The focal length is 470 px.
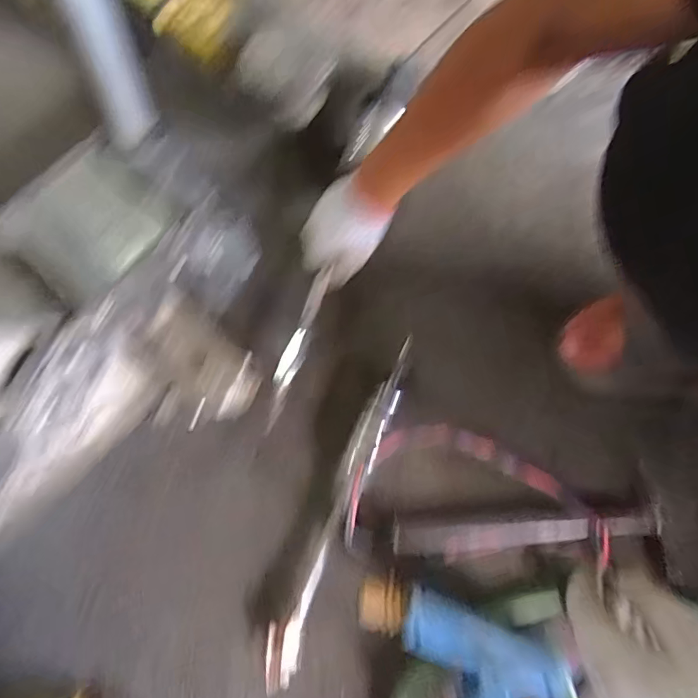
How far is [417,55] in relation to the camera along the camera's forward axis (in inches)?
29.75

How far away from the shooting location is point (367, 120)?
25.48 inches

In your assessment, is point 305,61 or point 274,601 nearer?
point 274,601

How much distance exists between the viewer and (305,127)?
0.693 meters

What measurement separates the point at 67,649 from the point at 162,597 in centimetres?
9.7

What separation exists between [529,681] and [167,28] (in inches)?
36.83

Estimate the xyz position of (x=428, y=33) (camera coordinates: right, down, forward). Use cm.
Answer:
(13.0, -51.3, 77.0)

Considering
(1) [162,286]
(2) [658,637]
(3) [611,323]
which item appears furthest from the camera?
(3) [611,323]

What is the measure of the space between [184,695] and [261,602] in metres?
0.108

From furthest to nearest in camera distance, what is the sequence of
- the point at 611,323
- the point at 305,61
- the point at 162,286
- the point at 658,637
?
the point at 305,61 > the point at 611,323 > the point at 162,286 > the point at 658,637

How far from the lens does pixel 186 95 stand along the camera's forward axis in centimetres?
74.5

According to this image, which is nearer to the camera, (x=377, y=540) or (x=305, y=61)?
(x=377, y=540)

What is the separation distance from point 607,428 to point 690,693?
1.091ft

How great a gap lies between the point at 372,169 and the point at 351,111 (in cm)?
26.3

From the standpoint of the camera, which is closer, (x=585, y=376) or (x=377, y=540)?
(x=377, y=540)

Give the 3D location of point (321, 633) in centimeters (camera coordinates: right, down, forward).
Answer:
(-3.0, 30.7, 51.1)

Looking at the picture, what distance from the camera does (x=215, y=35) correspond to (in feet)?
2.333

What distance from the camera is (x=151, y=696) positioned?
0.467 metres

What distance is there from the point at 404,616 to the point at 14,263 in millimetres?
515

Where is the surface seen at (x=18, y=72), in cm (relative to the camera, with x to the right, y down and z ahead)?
(-65.6, -54.9, 94.0)

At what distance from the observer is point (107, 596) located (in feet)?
1.706

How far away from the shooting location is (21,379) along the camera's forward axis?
0.455 m

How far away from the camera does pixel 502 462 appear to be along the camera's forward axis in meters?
0.531
